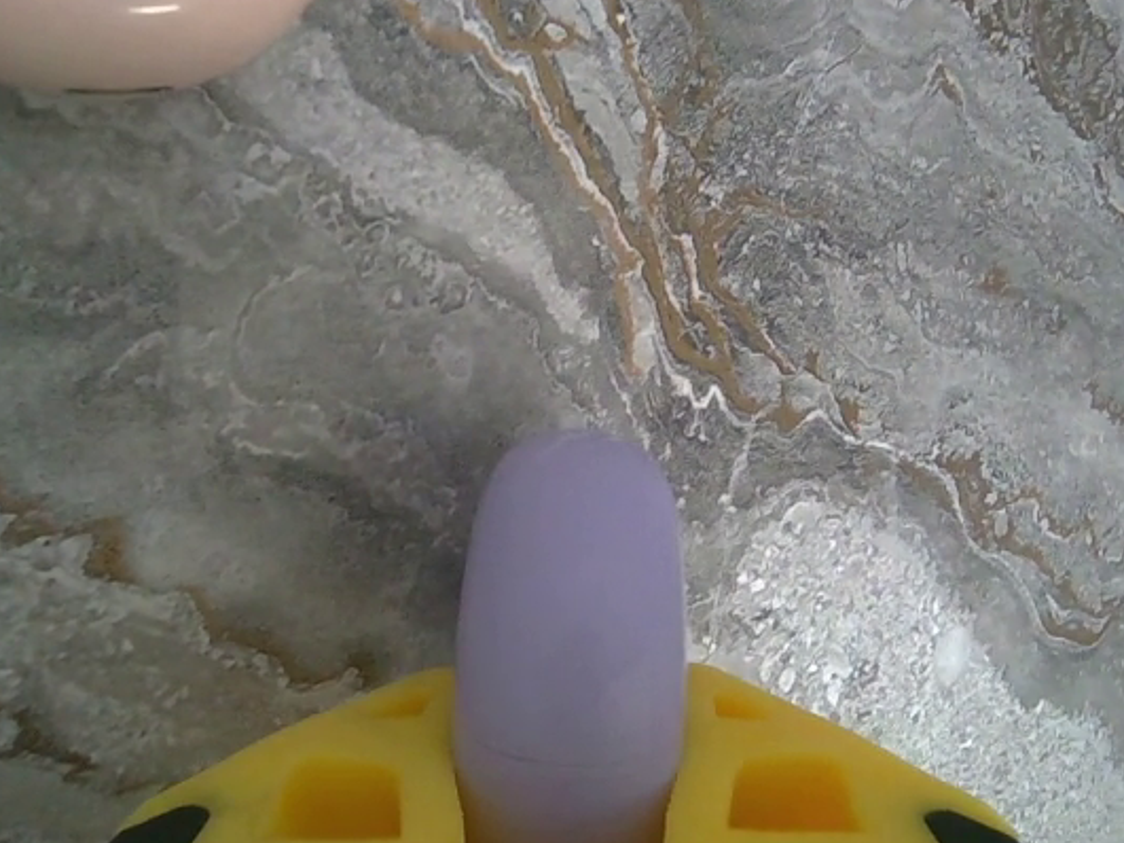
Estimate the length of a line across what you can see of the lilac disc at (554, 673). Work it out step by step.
Real size ≈ 1.9 cm
Opposite edges: (454, 673), (686, 673)
Size in pixels = 686 - 454 = 232 px
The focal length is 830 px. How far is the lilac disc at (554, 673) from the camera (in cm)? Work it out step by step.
Depth = focal length × real size / size in pixels = 830 × 1.9 / 232 = 6.8 cm
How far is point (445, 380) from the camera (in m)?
0.10
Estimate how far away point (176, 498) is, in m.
0.09
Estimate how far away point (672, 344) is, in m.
0.12
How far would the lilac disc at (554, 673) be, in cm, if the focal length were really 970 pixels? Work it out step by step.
Depth = focal length × real size / size in pixels = 970 × 1.9 / 232 = 7.9 cm
